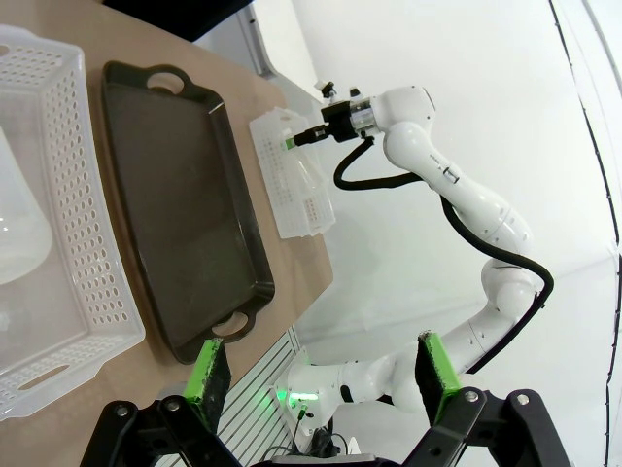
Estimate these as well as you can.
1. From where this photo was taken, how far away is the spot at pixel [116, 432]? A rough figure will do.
8 centimetres from the camera.
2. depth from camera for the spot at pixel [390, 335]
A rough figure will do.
The camera is 197 centimetres from the spot at pixel [390, 335].
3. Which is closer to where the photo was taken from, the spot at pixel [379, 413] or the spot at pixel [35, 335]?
the spot at pixel [35, 335]
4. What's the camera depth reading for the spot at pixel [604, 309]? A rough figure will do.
Approximately 163 centimetres.
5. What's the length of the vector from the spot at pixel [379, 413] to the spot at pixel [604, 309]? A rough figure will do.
roughly 159 centimetres
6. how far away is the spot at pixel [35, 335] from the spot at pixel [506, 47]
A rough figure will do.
They're about 200 centimetres apart.
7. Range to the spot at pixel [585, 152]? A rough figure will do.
I'd estimate 147 centimetres.
